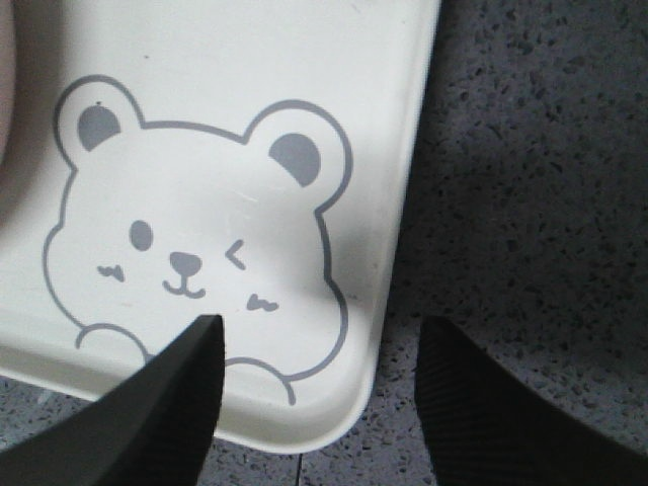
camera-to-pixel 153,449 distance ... 7 cm
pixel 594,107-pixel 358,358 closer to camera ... pixel 594,107
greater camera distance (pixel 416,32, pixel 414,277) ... pixel 414,277
